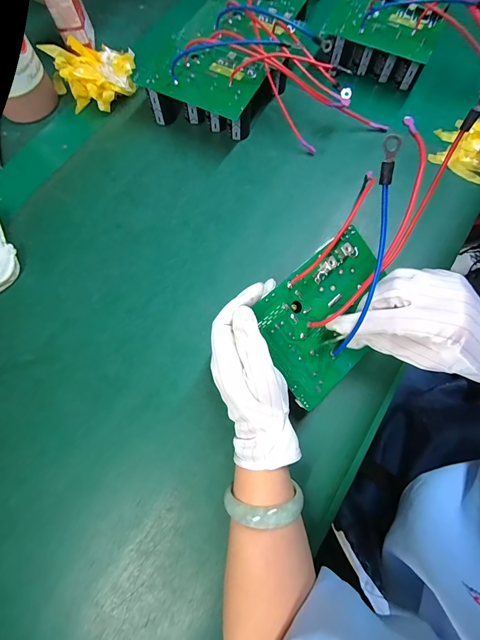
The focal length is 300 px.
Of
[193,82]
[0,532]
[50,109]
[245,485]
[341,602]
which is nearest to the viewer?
[341,602]

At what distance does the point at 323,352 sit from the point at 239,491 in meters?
0.145

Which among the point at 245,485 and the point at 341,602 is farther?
the point at 245,485

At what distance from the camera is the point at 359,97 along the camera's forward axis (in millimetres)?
456

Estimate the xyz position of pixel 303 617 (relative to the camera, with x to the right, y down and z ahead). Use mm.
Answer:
(44, 205, 207)

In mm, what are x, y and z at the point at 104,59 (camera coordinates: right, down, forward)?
(-185, -354, 408)

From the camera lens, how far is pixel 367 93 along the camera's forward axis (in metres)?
0.465

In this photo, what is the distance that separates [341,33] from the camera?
1.403 feet

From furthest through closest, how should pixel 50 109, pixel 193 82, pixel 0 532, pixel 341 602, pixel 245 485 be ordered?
pixel 50 109 > pixel 193 82 > pixel 0 532 > pixel 245 485 > pixel 341 602

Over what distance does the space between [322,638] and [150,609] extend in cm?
17.4

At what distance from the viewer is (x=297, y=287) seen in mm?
283

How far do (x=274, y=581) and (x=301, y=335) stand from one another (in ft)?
0.637

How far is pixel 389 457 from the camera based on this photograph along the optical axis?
39.0cm

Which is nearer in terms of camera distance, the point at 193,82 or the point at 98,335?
the point at 98,335

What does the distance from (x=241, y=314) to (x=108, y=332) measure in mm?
191

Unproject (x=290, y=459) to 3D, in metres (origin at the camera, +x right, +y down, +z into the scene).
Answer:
(0.042, 0.116, 0.249)

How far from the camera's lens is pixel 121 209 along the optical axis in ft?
1.306

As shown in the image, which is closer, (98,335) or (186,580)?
(186,580)

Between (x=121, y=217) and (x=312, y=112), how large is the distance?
1.050 feet

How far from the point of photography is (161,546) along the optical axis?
290mm

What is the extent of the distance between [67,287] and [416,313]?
37.7cm

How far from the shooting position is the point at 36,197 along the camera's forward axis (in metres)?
0.405

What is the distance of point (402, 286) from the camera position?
237 millimetres
